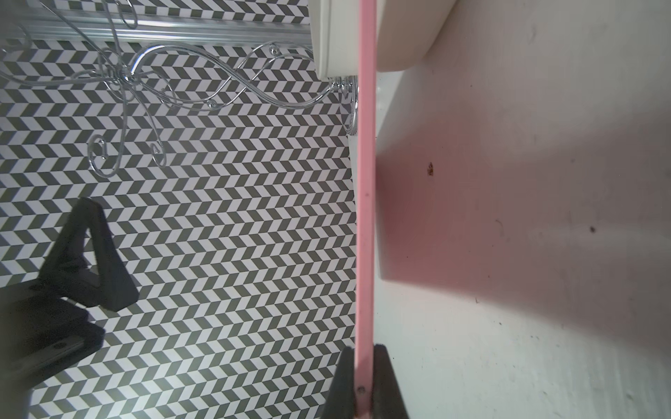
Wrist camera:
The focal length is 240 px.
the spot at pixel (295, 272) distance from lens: 57.6 centimeters
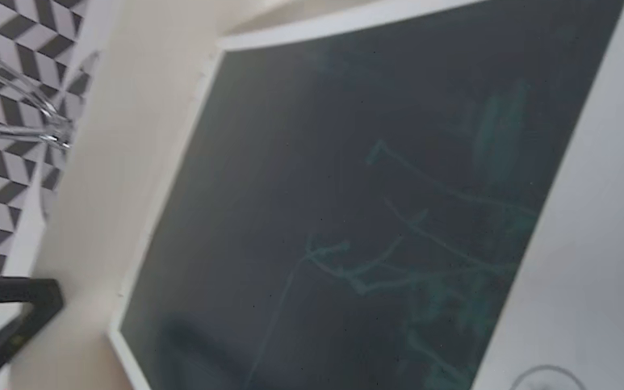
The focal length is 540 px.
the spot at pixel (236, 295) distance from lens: 18.8 centimeters
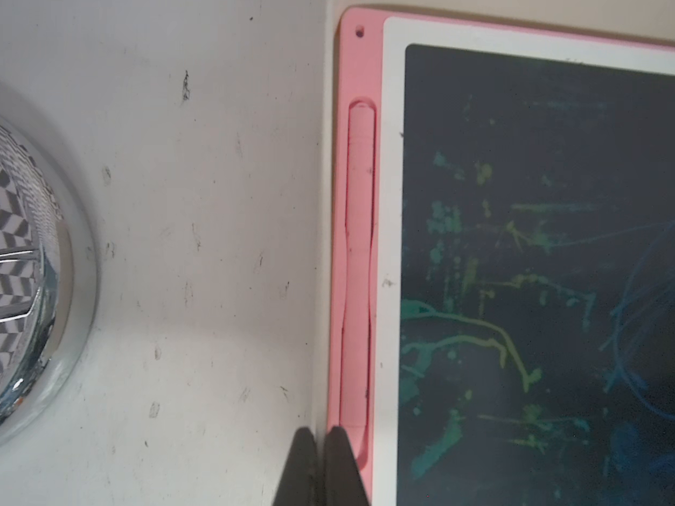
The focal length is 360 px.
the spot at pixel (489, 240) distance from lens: 14.1 centimeters
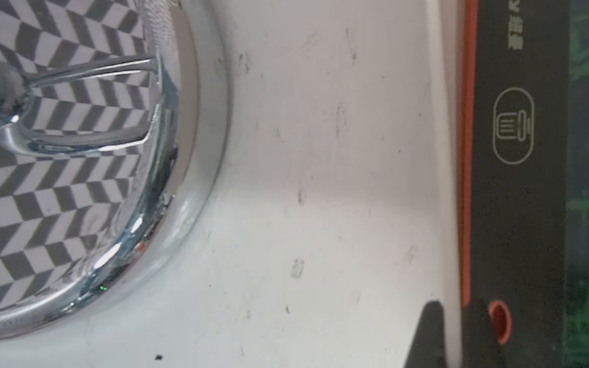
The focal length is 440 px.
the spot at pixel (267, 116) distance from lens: 16.8 centimeters
